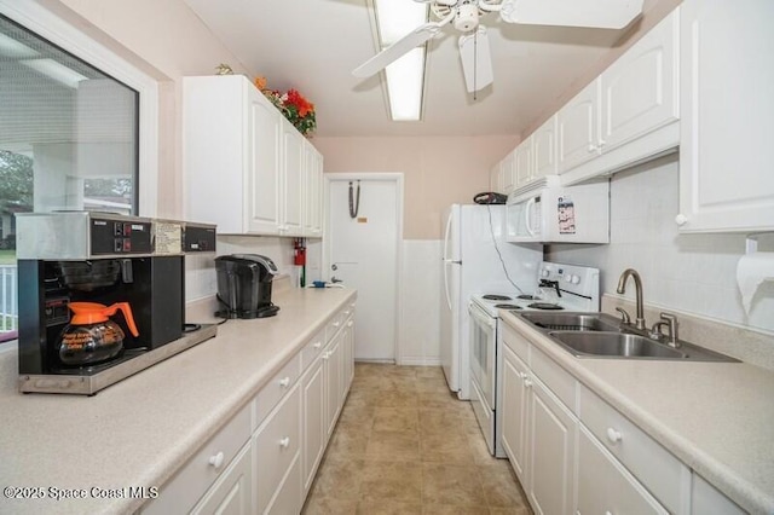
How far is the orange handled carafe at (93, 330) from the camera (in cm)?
97.3
